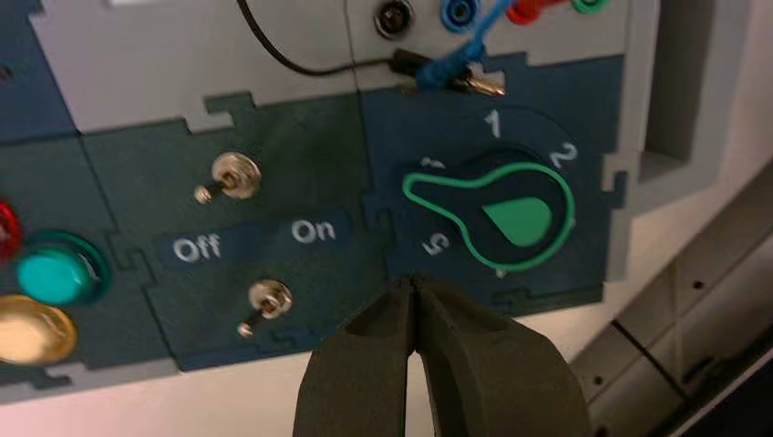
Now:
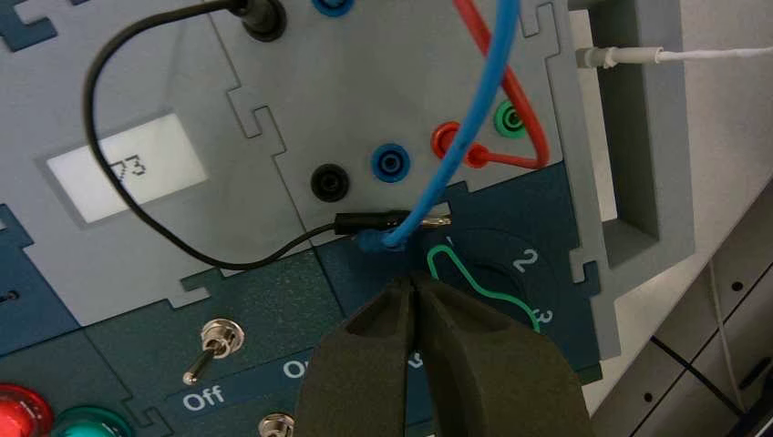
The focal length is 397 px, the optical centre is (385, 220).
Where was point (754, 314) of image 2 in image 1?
[707, 313]
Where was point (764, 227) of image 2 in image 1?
[733, 231]
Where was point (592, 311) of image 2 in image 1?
[610, 226]
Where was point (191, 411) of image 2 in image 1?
[181, 260]
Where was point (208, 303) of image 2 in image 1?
[229, 134]
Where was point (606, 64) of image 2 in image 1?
out of view
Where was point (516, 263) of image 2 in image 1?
[553, 156]
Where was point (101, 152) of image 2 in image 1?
out of view
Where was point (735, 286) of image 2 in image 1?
[696, 284]
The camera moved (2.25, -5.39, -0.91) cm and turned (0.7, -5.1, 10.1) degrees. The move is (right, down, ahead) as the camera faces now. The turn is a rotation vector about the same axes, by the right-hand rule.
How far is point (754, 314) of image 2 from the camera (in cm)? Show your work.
In image 1: (707, 313)
Lens distortion: small
Without the rotation = (707, 313) rotated by (-0.7, 5.1, -10.1) degrees = (784, 260)
Shift in y = 260 - 314 = -54 px
Pixels from centre = 260 - 220 = 40 px
Depth = (focal length * move down - pixels from centre * move ahead) / shift = (397 * (-5.39) - 40 * (-0.91)) / (-54) = (-2139.83 - (-36.4)) / (-54) = -2103.43 / (-54) = 39.0 cm
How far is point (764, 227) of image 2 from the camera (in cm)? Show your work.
In image 1: (733, 231)
Lens distortion: small
Without the rotation = (733, 231) rotated by (-0.7, 5.1, -10.1) degrees = (797, 167)
Shift in y = 167 - 227 = -60 px
Pixels from centre = 167 - 220 = -53 px
Depth = (focal length * move down - pixels from centre * move ahead) / shift = (397 * (-5.39) - (-53) * (-0.91)) / (-60) = (-2139.83 - 48.23) / (-60) = -2188.06 / (-60) = 36.5 cm
